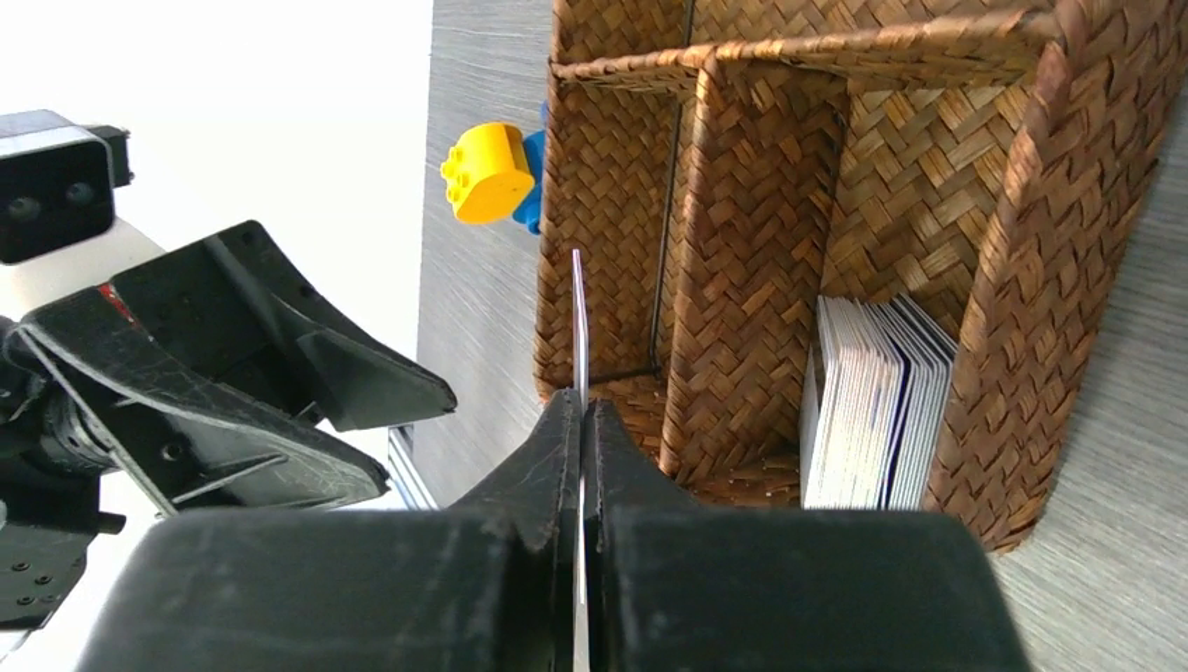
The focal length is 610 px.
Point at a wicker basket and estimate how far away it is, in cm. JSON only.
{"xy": [876, 150], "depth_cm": 22.3}
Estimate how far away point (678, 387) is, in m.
0.21
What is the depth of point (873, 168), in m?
0.22
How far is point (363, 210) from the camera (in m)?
0.65
